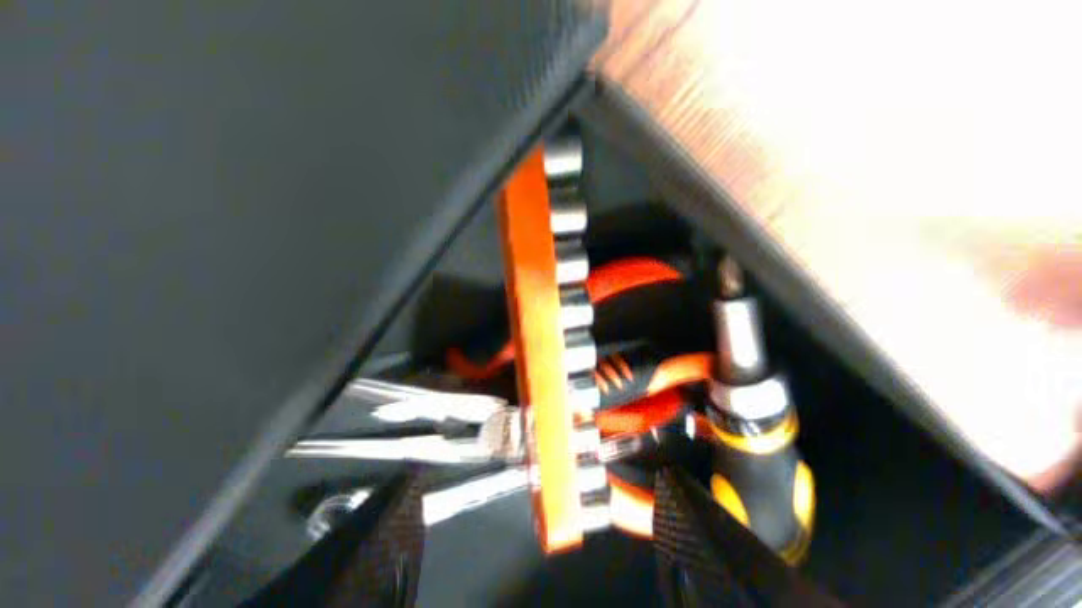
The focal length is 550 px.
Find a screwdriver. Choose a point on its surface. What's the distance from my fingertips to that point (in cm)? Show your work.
Where the fingertips would meet: at (537, 499), depth ≈ 9.5 cm
Screwdriver: at (761, 480), depth ≈ 17.1 cm
Forward = object depth - fingertip depth = 17.1 - 9.5 = 7.6 cm
Right of the fingertips ≈ 6.9 cm
Down from the fingertips ≈ 2.1 cm
Total distance = √(forward² + right² + down²) = √(7.6² + 6.9² + 2.1²) = 10.5 cm
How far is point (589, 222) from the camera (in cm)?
16.9
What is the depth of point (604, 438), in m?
0.195
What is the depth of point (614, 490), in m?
0.196
